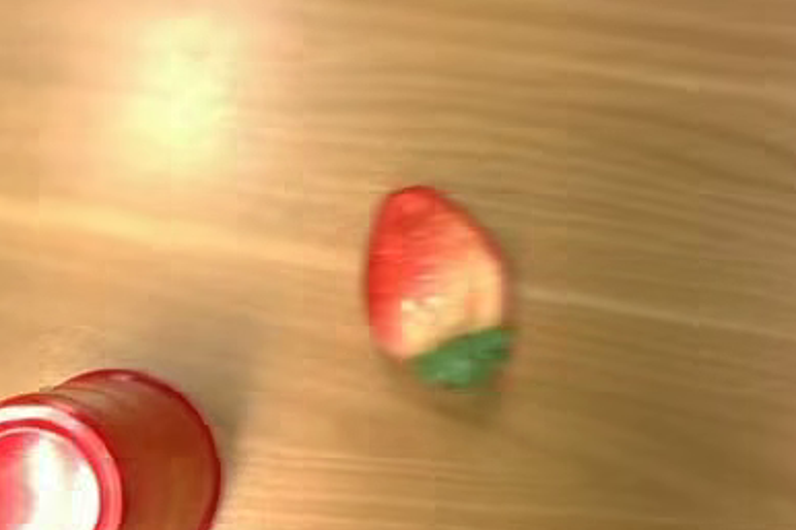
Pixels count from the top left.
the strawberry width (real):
5.9cm
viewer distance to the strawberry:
30.9cm
